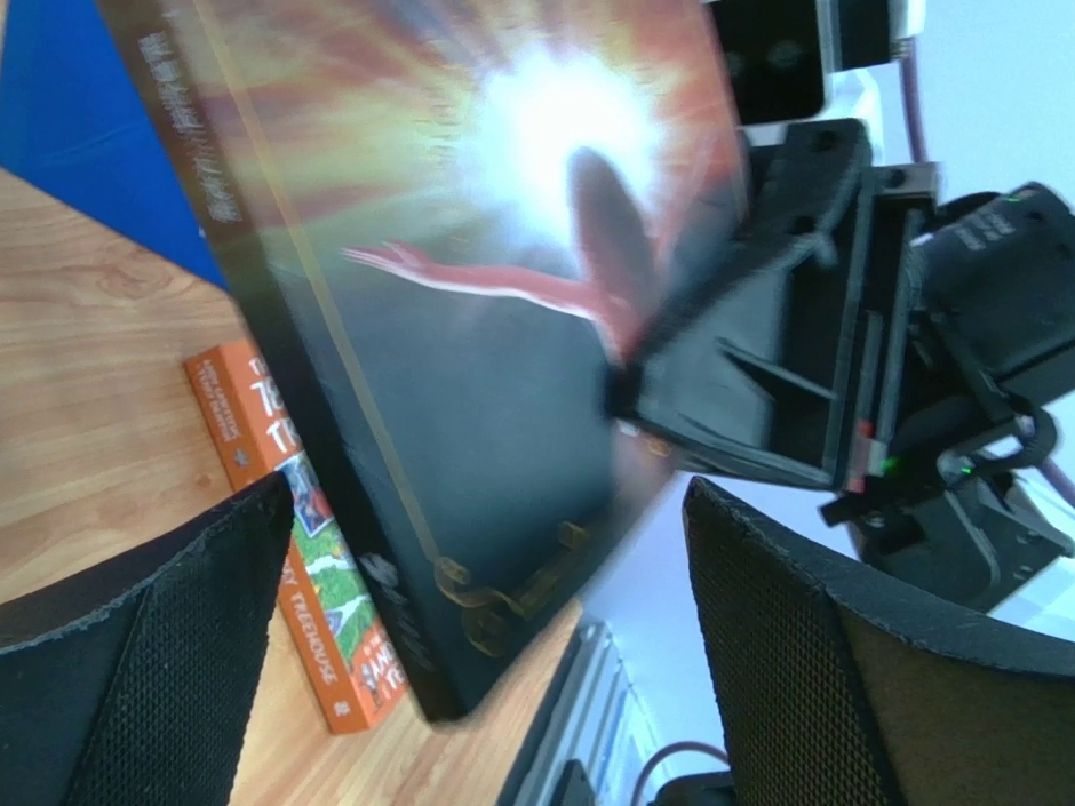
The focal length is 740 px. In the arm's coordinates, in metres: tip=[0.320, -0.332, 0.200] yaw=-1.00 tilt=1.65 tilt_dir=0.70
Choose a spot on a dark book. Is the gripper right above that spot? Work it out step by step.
Dark book: at (455, 152)
Spot straight below the gripper: (485, 496)
Gap right in the image ≈ -0.057 m
Gap up in the image ≈ 0.019 m
Image right, in the arm's axes = (cos(yaw), sin(yaw)) = (cos(-1.00), sin(-1.00)) = (0.540, -0.841)
Image up, in the arm's axes = (-sin(yaw), cos(yaw)) = (0.841, 0.540)
Move = gap right × image right + gap up × image up = -0.057 × (0.540, -0.841) + 0.019 × (0.841, 0.540) = (-0.015, 0.058) m
Target = tip + move = (0.320, -0.332) + (-0.015, 0.058) = (0.305, -0.274) m
Distance to move = √((-0.015)² + 0.058²) = 0.060 m
Lined up (within 0.02 m)? 0.060 ≥ 0.02, so no
